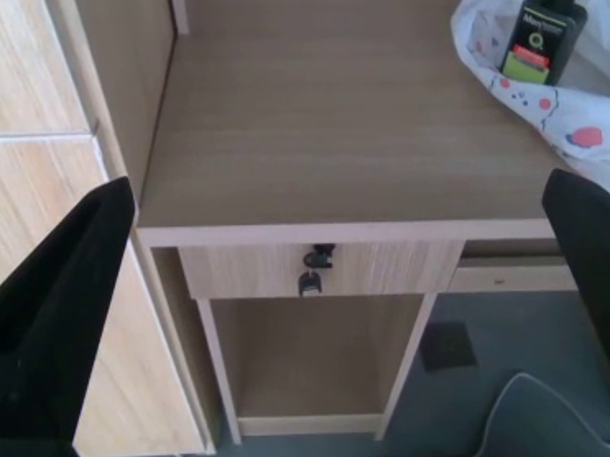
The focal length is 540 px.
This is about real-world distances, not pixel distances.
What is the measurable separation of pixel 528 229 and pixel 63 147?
42.3 cm

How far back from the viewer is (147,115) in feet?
1.778

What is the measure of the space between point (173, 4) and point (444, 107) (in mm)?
358

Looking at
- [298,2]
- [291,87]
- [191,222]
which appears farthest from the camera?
[298,2]

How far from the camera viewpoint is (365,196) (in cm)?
52.6

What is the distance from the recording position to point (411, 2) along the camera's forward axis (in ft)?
2.481

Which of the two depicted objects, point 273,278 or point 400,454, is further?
point 400,454

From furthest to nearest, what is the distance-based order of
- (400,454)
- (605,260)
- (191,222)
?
(400,454)
(191,222)
(605,260)

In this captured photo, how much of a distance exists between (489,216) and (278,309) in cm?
66.6

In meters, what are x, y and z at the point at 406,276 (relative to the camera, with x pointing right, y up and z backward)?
(0.114, -0.055, -0.604)

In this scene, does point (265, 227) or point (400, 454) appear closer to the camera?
point (265, 227)

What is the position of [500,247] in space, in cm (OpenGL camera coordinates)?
(21.7, -2.2, -60.3)

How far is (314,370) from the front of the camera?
40.87 inches

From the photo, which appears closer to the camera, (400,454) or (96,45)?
(96,45)

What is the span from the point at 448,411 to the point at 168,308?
0.725m

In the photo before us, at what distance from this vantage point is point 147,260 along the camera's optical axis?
0.536 metres

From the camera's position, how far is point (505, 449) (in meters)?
1.070

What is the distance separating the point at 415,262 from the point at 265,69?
0.953 ft

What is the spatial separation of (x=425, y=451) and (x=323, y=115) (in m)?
0.760

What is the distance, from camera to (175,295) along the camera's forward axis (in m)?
0.634

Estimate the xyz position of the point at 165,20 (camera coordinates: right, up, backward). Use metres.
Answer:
(-0.168, 0.249, -0.634)

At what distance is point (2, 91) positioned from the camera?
369 millimetres

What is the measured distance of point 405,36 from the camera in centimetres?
70.1
